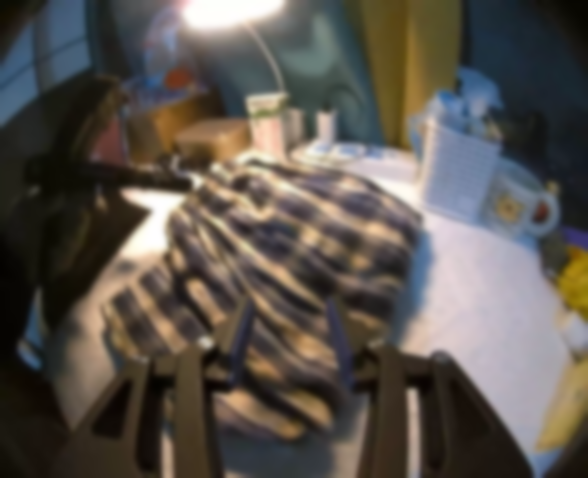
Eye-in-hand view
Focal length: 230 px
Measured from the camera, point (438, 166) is 23 centimeters away.
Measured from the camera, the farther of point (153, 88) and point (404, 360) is point (153, 88).
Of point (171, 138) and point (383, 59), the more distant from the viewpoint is point (171, 138).
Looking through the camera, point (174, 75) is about 36 centimeters away.
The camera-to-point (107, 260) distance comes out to 26 centimeters.
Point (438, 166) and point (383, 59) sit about 18 centimeters from each other.
